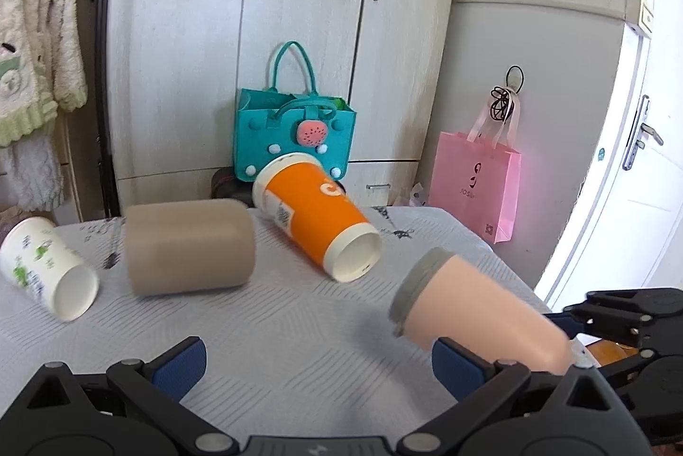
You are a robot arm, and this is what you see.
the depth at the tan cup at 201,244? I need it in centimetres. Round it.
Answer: ~26 cm.
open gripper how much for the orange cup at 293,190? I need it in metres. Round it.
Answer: ~0.07 m.
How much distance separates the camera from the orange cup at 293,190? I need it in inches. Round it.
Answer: ~13 in.
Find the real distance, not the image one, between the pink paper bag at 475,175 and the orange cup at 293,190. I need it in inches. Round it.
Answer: ~30 in.
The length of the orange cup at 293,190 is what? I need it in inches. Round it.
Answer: ~6 in.
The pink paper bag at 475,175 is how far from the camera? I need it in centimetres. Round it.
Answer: ~92 cm.
